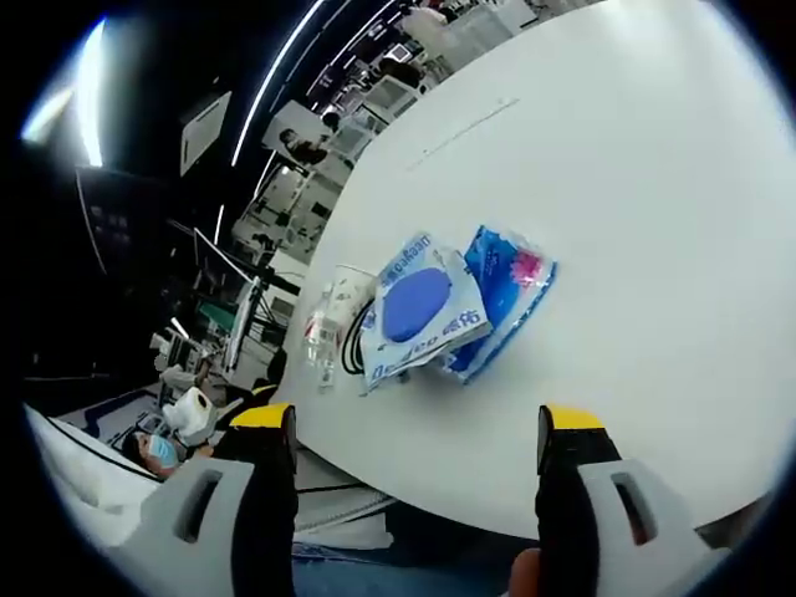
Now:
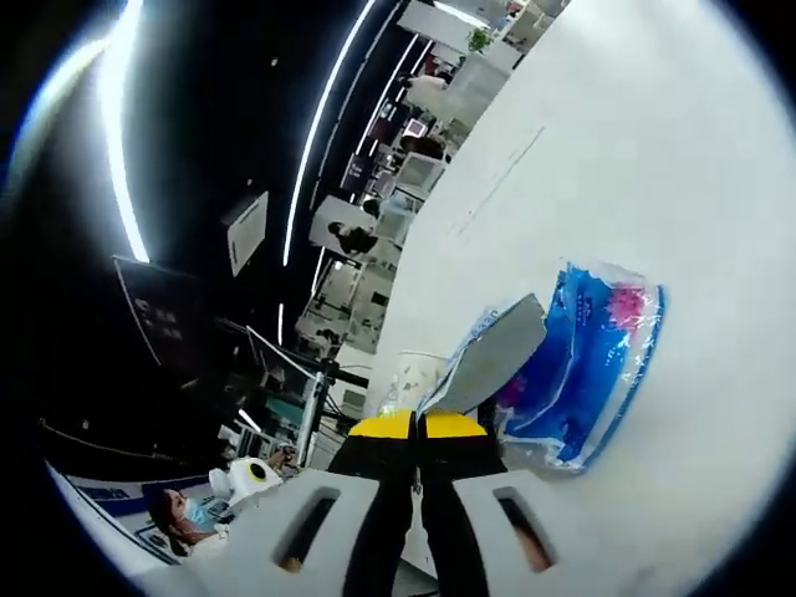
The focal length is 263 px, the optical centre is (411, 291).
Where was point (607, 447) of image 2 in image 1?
[489, 368]
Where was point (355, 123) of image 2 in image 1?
[338, 36]
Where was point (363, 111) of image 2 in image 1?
[351, 26]
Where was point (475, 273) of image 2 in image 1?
[415, 206]
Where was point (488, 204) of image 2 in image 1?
[443, 149]
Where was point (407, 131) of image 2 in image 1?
[390, 53]
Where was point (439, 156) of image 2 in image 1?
[415, 84]
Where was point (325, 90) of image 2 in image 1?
[317, 1]
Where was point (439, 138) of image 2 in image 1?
[421, 68]
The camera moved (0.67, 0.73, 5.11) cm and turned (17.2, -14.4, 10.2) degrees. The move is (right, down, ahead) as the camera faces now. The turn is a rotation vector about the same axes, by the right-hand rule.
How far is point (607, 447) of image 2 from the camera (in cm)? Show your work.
In image 1: (489, 368)
Lens distortion: too large to triangulate
Estimated depth: about 10.5 cm
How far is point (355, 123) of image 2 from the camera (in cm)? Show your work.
In image 1: (338, 36)
Lens distortion: too large to triangulate
Estimated depth: about 493.7 cm
